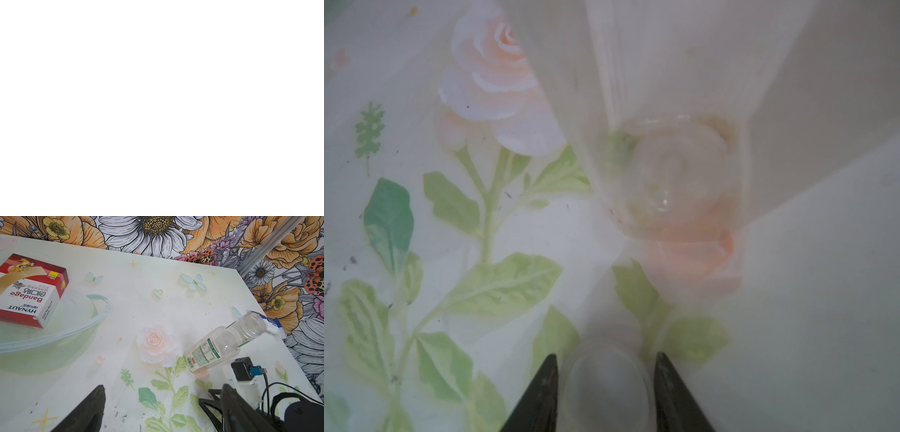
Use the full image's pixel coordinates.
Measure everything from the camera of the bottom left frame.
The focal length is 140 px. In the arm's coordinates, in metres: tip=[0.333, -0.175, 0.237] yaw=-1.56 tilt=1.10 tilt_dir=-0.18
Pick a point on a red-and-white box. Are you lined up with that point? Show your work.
Red-and-white box: at (17, 289)
Going straight down, the gripper lands at: (122, 408)
Error right in the image ≈ -0.232 m
Error up in the image ≈ 0.178 m
Image right, in the arm's axes = (cos(yaw), sin(yaw)) = (cos(-1.56), sin(-1.56)) = (0.011, -1.000)
Image up, in the arm's axes = (-sin(yaw), cos(yaw)) = (1.000, 0.011)
Move = error right × image right + error up × image up = -0.232 × (0.011, -1.000) + 0.178 × (1.000, 0.011) = (0.175, 0.234) m
Goal = tip + move = (0.333, -0.175) + (0.175, 0.234) = (0.508, 0.059) m
Distance to move = √(0.175² + 0.234²) = 0.292 m
Lined up (within 0.02 m)? 0.292 ≥ 0.02, so no
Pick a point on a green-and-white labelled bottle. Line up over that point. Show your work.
Green-and-white labelled bottle: at (213, 348)
Going straight down, the gripper lands at: (122, 408)
Error right in the image ≈ 0.150 m
Error up in the image ≈ 0.093 m
Image right, in the arm's axes = (cos(yaw), sin(yaw)) = (cos(-1.56), sin(-1.56)) = (0.011, -1.000)
Image up, in the arm's axes = (-sin(yaw), cos(yaw)) = (1.000, 0.011)
Move = error right × image right + error up × image up = 0.150 × (0.011, -1.000) + 0.093 × (1.000, 0.011) = (0.095, -0.149) m
Goal = tip + move = (0.333, -0.175) + (0.095, -0.149) = (0.428, -0.324) m
Distance to move = √(0.095² + (-0.149)²) = 0.177 m
Lined up to begin with (within 0.02 m)? 0.177 ≥ 0.02, so no
